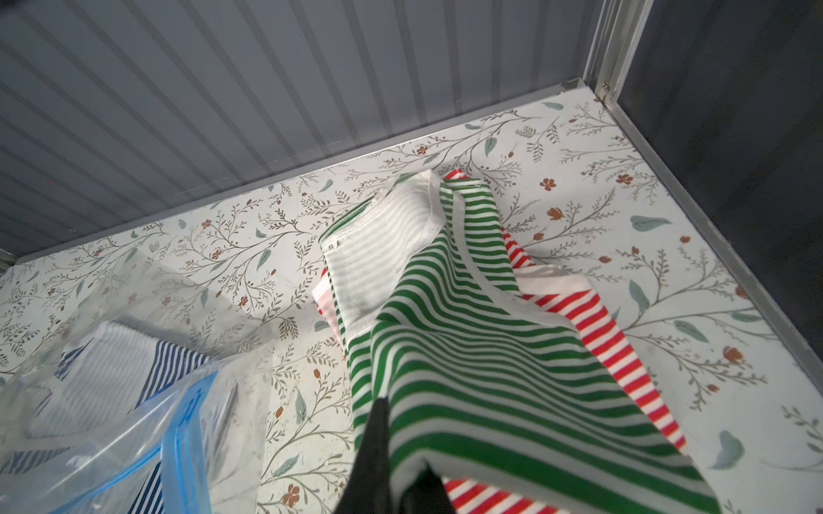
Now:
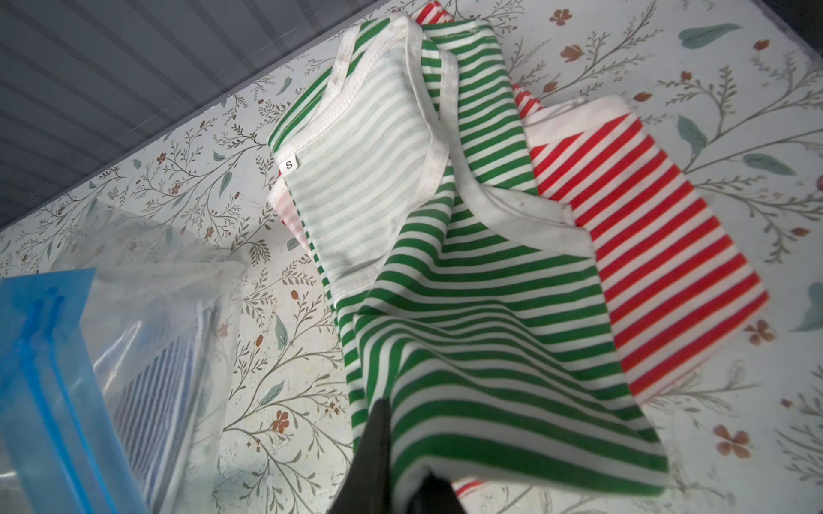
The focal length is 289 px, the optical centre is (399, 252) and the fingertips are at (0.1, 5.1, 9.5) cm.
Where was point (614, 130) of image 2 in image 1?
[581, 299]
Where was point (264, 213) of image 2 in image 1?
[297, 293]
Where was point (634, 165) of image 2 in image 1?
[593, 327]
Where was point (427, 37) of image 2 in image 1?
[444, 182]
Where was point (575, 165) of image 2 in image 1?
[556, 312]
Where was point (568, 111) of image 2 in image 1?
[550, 276]
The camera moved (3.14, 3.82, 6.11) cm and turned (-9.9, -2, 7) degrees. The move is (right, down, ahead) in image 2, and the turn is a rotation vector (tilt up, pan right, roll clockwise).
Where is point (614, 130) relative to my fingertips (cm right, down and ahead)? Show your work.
Same point in image 1: (581, 299)
Lens distortion: small, but non-square pixels can throw off triangulation
Depth by eye ≈ 15.1 cm
Right of the camera ≈ 11.3 cm
Down from the camera ≈ -5.9 cm
From the fingertips = (right, down, depth) - fingertips = (11.3, -5.9, 15.1) - (0.1, 5.1, 9.5) = (11.2, -11.0, 5.6) cm
Is that point where the fingertips would close? no
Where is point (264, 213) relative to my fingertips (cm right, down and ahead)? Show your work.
Same point in image 1: (297, 293)
Lens distortion: small
Without the rotation = (297, 293) rotated by (9.9, 2, -7) degrees = (312, 254)
Shift in x = 312 - 264 = 48 px
Pixels from centre = 312 - 399 = -87 px
Depth = (focal length * move right - pixels from centre * move ahead) / shift = (289 * 3.14 - (-87) * 6.11) / 48 = (907.46 - (-531.57)) / 48 = 1439.03 / 48 = 30.0 cm
Right of the camera ≈ -14.0 cm
Down from the camera ≈ -3.7 cm
From the fingertips = (right, down, depth) - fingertips = (-14.0, -3.7, 30.0) - (0.1, 5.1, 9.5) = (-14.1, -8.8, 20.5) cm
Is that point where the fingertips would close? no
